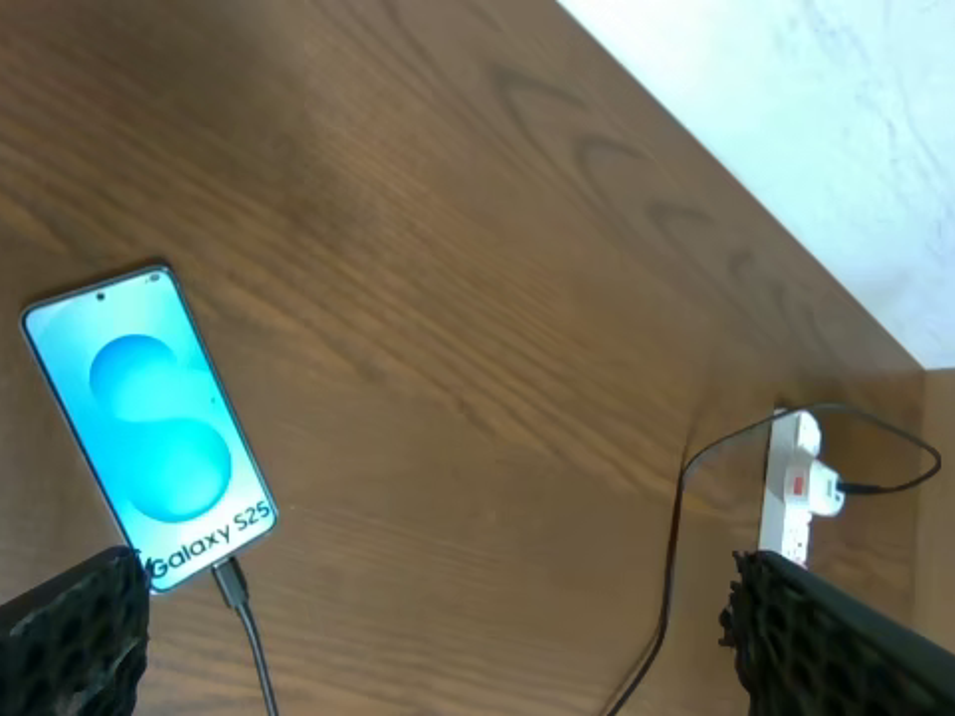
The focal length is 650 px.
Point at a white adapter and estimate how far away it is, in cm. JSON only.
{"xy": [800, 486], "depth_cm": 62.6}
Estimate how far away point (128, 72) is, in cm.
31.8
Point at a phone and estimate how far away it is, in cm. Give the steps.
Location: (110, 335)
Opposite edges: (90, 287), (223, 557)
Span in pixels = sqrt((223 - 90)**2 + (557 - 287)**2) = 301 px
True span ~ 14.4 cm
Depth = focal length * true span / span in pixels = 650 * 14.4 / 301 = 31.1 cm
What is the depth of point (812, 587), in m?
0.09
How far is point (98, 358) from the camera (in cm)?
29.4
